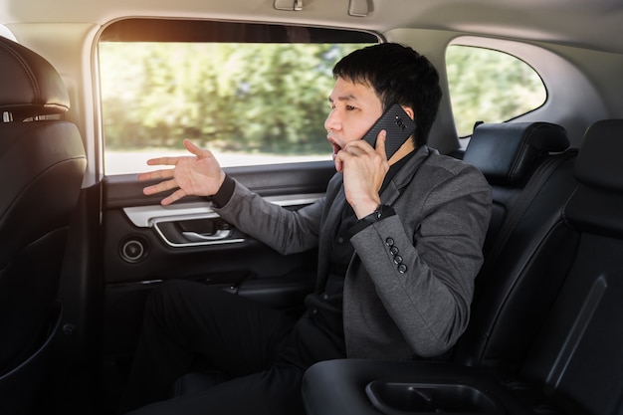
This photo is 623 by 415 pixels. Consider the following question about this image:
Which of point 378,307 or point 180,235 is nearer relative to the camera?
point 378,307

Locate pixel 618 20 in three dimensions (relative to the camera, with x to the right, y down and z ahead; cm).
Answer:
(98, -60, 205)

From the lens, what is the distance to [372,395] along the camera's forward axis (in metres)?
1.22

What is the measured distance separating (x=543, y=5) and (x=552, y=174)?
0.64 metres

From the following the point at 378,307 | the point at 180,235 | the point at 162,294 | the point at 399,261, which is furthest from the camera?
the point at 180,235

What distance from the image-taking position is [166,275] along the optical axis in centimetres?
244

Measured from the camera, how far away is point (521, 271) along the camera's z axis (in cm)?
168

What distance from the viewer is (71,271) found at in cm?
222

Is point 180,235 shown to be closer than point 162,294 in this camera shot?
No

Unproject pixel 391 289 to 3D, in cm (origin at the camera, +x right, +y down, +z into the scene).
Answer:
(17, 18, 140)

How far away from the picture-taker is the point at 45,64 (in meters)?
1.48

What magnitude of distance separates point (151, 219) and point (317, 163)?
2.33 ft

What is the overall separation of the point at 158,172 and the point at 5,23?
701 millimetres

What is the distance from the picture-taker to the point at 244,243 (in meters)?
2.50

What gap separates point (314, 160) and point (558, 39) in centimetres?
106

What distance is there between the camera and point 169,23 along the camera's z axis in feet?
7.56

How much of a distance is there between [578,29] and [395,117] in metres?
1.01

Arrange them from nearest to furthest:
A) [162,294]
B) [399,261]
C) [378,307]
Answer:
[399,261] < [378,307] < [162,294]

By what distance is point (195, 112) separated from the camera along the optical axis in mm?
2598

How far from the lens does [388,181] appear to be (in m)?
1.79

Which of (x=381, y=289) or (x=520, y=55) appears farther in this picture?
(x=520, y=55)

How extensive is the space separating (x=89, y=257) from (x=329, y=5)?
48.4 inches

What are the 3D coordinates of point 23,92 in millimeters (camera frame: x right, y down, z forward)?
(-610, -245, 1363)
